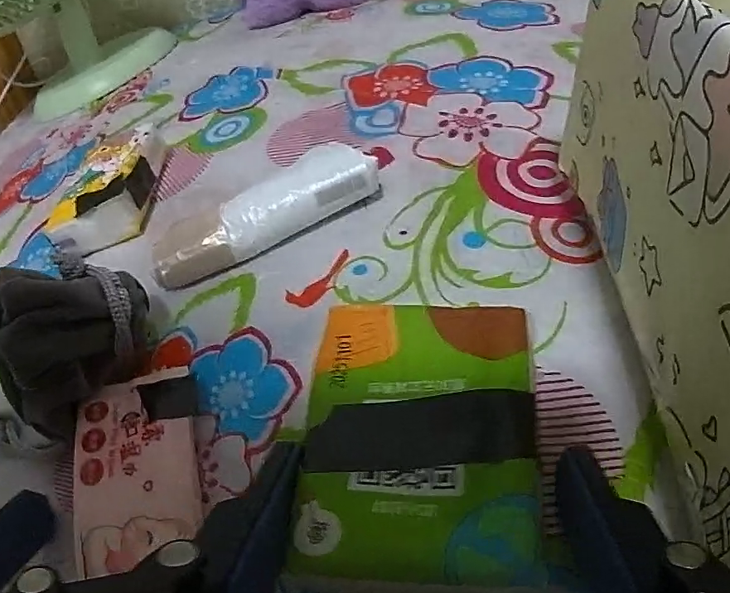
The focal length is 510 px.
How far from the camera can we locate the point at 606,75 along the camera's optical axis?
0.380ft

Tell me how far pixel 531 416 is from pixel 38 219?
1.001 feet

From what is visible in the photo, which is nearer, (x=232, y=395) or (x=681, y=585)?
(x=681, y=585)

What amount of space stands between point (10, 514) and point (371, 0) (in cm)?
47.5

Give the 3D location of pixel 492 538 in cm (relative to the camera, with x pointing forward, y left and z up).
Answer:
(8.8, -2.4, -4.7)

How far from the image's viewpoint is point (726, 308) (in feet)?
0.23

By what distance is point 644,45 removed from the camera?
8.9cm

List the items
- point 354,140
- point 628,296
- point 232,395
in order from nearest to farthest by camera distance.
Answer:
point 628,296, point 232,395, point 354,140

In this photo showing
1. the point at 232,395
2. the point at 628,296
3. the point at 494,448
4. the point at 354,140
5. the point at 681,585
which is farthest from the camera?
the point at 354,140

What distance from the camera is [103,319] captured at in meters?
0.15

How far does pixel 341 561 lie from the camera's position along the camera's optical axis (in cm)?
9.2

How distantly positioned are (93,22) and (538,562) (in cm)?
69.1

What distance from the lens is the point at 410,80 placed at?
0.28 meters

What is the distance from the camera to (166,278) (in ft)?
0.62

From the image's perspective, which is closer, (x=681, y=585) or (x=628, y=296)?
(x=681, y=585)

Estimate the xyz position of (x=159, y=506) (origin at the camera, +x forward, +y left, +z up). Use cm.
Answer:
(12.3, 5.8, -5.6)

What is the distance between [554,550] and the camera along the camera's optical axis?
4.09 inches

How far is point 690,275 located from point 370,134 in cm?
18.5

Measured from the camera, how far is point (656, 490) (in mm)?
106

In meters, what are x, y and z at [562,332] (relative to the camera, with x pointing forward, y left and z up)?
(0.145, -0.059, -0.011)

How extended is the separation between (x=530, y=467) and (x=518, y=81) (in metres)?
0.23

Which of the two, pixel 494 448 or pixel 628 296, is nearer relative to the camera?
pixel 494 448

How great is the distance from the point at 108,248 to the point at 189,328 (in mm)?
85
